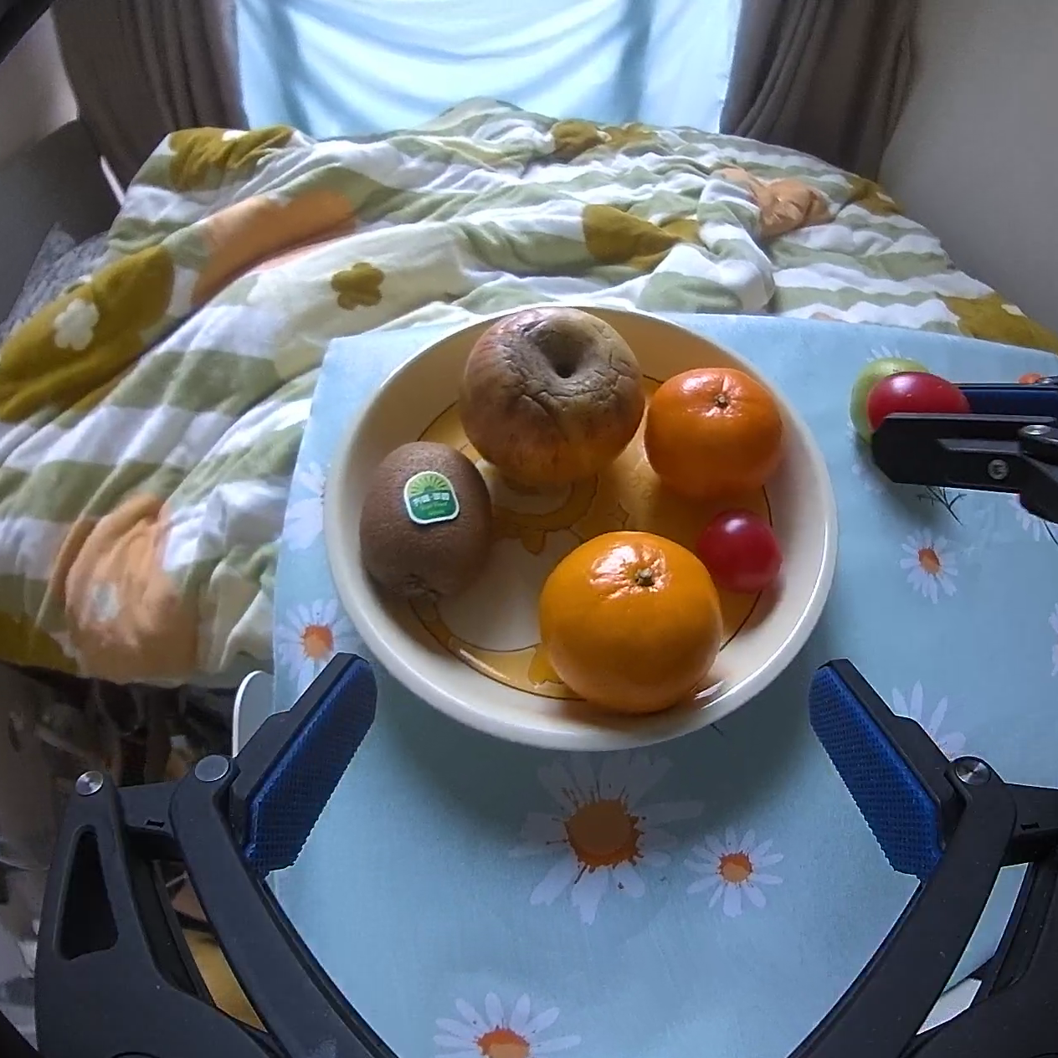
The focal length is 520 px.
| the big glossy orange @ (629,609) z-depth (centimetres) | 14 |
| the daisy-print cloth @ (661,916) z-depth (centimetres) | 14 |
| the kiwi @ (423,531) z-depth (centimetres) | 16 |
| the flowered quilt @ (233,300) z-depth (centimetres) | 48 |
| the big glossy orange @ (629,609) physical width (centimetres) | 5 |
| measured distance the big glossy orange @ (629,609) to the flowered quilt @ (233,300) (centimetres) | 63 |
